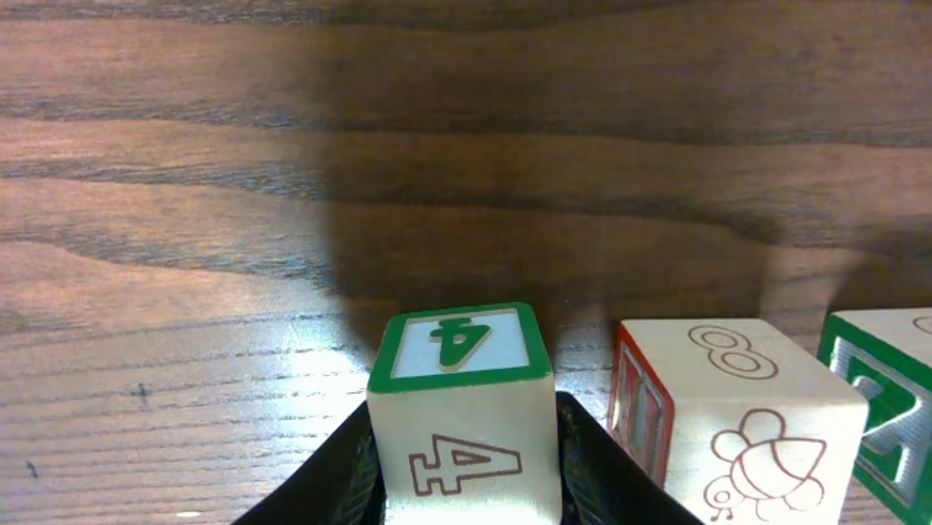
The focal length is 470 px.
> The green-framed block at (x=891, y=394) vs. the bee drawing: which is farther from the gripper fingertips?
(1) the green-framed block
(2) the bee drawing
1
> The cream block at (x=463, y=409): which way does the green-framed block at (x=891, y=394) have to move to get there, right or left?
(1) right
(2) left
2
